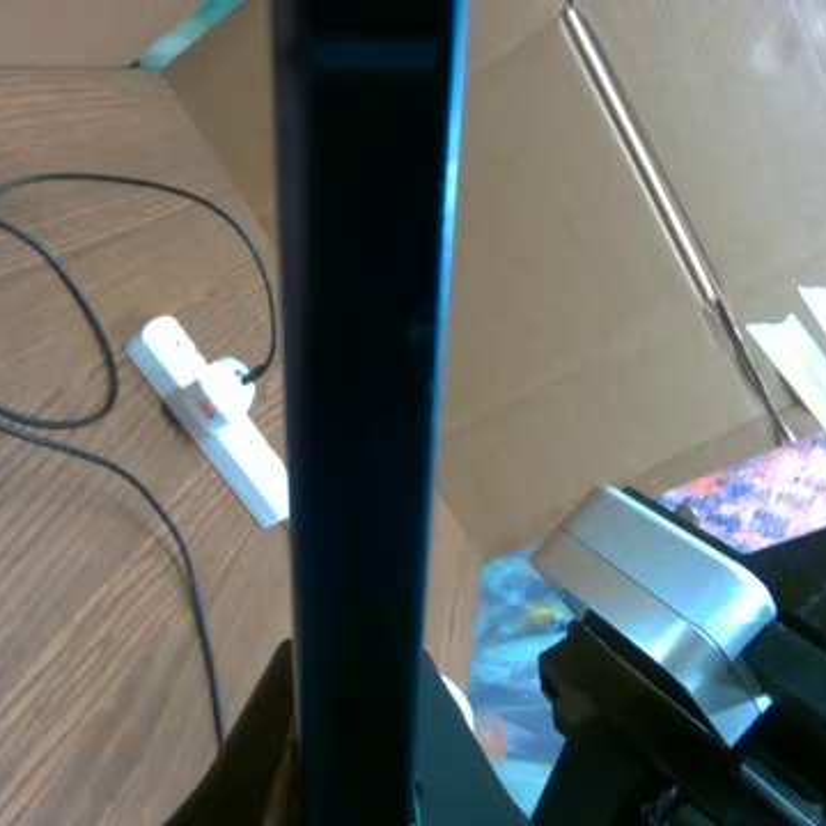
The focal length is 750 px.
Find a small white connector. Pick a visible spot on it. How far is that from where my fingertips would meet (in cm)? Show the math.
Where the fingertips would meet: pixel (354, 678), depth ≈ 9.5 cm
Small white connector: pixel (205, 393), depth ≈ 60.7 cm
Ahead = object depth - fingertip depth = 60.7 - 9.5 = 51.2 cm
Right of the fingertips ≈ -12.6 cm
Down from the fingertips ≈ -5.1 cm
Straight-line distance = √(ahead² + right² + down²) = √(51.2² + (-12.6)² + (-5.1)²) = 53.0 cm
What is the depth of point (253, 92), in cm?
92.2
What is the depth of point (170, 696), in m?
0.498
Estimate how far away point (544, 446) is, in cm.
102.7
